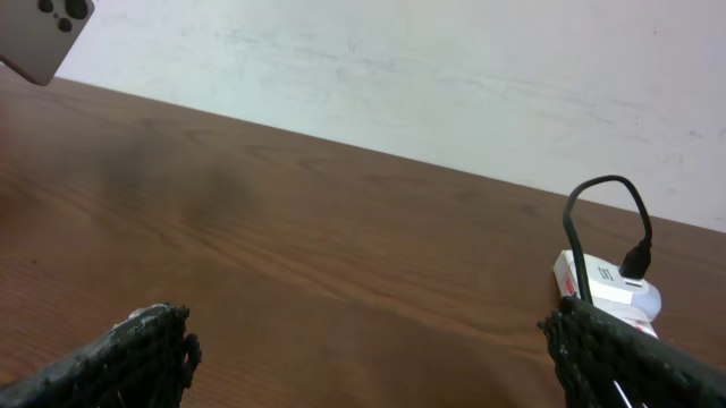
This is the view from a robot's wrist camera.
Input: From the jaws, how far left or right is the white adapter? No need to be exact.
Output: Best guess: 0.22 m to the right.
Input: How far does the TCP still need to travel forward to reach the level of the white adapter? No need to be exact.
Output: Around 0.18 m forward.
